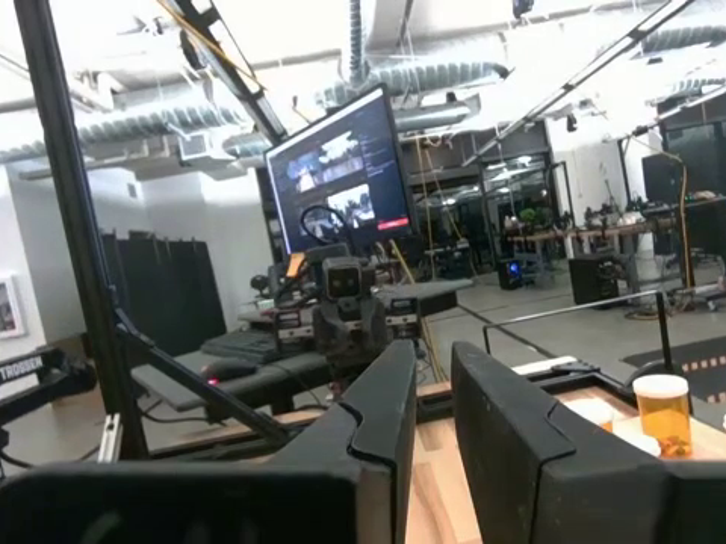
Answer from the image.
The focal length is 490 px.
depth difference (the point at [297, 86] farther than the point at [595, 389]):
12.4 feet
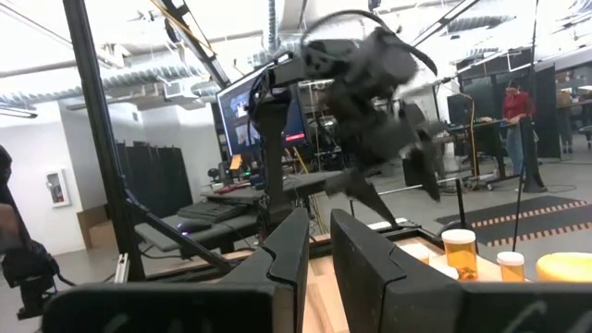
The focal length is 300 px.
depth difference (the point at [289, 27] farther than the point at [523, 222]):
4.4 feet
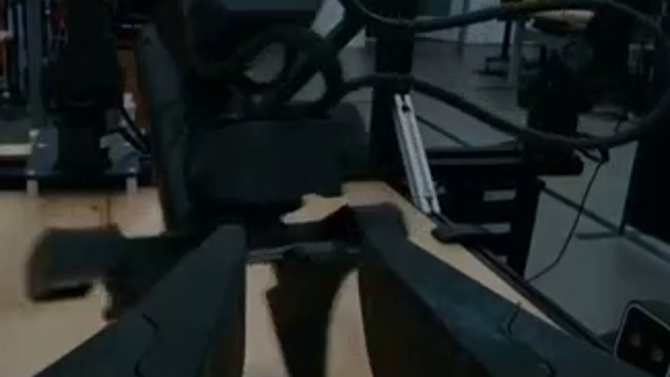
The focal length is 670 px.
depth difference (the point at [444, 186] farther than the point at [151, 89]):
1.8 feet
